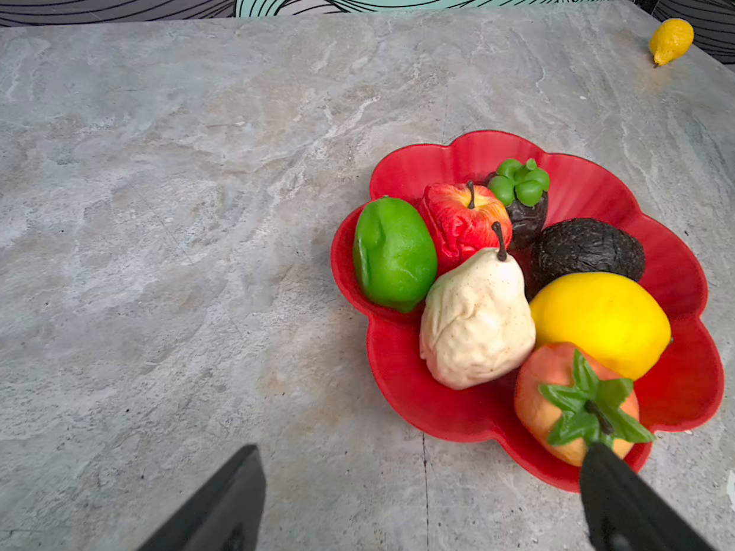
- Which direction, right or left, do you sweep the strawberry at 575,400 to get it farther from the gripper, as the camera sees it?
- right
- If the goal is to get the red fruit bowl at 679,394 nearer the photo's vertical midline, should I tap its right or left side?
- right
